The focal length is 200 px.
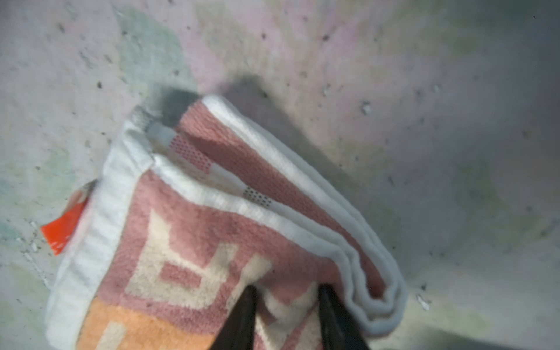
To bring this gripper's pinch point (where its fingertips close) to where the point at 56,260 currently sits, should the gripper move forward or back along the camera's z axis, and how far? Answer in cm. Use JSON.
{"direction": "forward", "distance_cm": 2.9}

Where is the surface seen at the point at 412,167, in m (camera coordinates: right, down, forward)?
(0.055, -0.006, 0.084)

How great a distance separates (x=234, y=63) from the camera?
0.259ft

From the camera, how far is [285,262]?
0.082 metres

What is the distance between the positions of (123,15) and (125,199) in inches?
2.68

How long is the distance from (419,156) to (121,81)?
131 mm

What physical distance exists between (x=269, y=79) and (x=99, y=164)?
9.5 centimetres

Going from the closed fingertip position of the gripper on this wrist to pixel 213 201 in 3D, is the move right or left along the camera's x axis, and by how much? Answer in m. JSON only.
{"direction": "left", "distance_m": 0.027}

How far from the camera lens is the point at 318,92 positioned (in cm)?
7.9

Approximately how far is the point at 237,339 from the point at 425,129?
0.100 metres

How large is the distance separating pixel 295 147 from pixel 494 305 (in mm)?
125

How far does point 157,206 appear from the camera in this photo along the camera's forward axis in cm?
7.6

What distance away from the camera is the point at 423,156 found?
82 mm

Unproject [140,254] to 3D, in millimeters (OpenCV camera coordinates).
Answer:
(-58, 28, 80)

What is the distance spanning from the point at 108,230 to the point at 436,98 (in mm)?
138

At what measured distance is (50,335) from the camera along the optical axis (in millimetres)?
94

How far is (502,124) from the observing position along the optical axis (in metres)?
0.075

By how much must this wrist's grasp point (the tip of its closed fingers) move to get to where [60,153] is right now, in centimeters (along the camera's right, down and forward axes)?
(-11.4, -6.4, 0.5)

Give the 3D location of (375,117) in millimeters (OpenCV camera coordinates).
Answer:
(38, -24, 79)

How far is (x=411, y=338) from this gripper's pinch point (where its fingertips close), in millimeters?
81

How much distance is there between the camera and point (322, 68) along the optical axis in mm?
76

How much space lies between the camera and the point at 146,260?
8.1 centimetres
